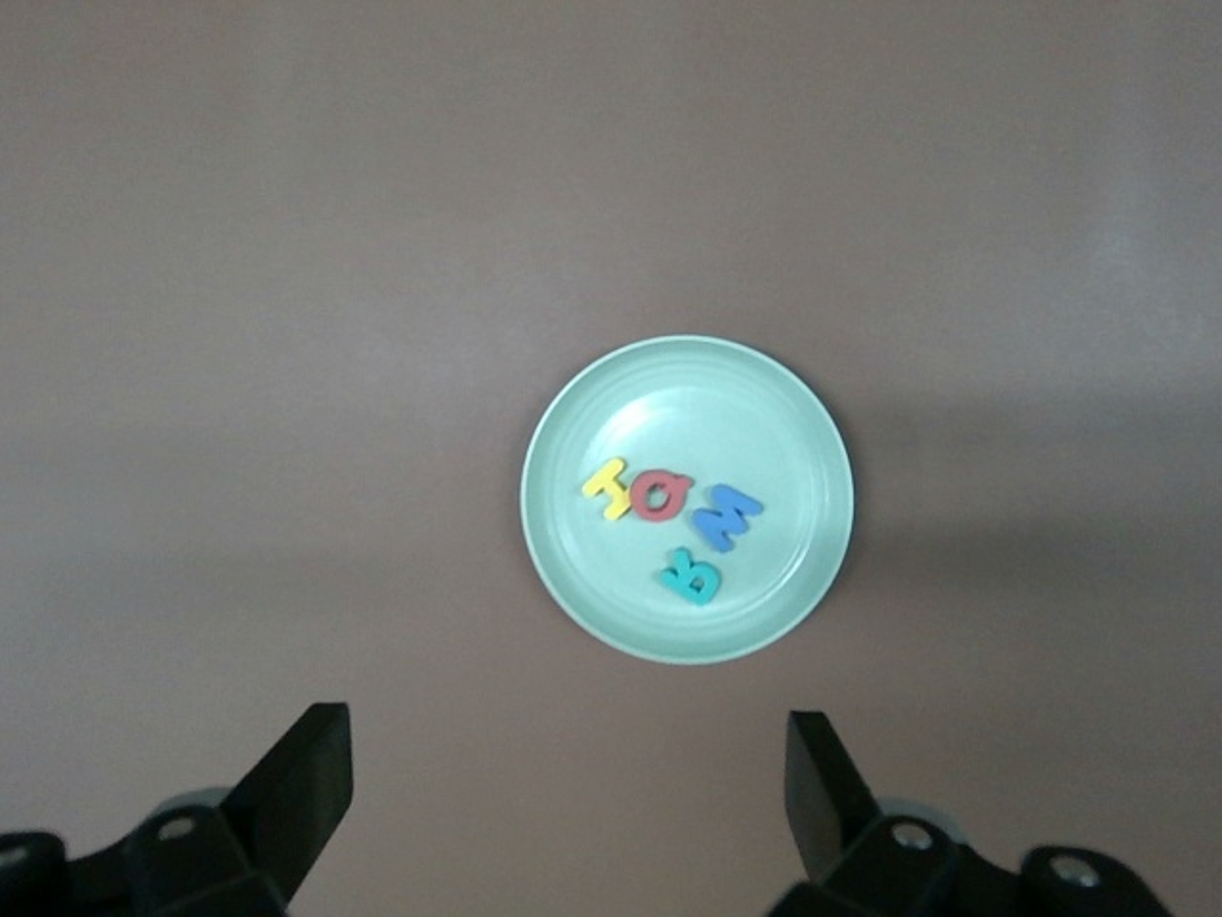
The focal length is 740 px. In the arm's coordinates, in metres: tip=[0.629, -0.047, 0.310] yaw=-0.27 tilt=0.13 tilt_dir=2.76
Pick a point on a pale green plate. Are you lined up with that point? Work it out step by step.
Pale green plate: at (764, 409)
Where the gripper would land: (663, 528)
Gap right in the image ≈ 0.063 m
Gap up in the image ≈ 0.075 m
Image right, in the arm's axes = (cos(yaw), sin(yaw)) = (cos(-0.27), sin(-0.27)) = (0.964, -0.267)
Image up, in the arm's axes = (-sin(yaw), cos(yaw)) = (0.267, 0.964)
Move = gap right · image right + gap up · image up = 0.063 · (0.964, -0.267) + 0.075 · (0.267, 0.964) = (0.081, 0.055) m
Target = tip + move = (0.629, -0.047) + (0.081, 0.055) = (0.710, 0.008) m
Distance to move = √(0.081² + 0.055²) = 0.098 m
Lined up (within 0.02 m)? 0.098 ≥ 0.02, so no
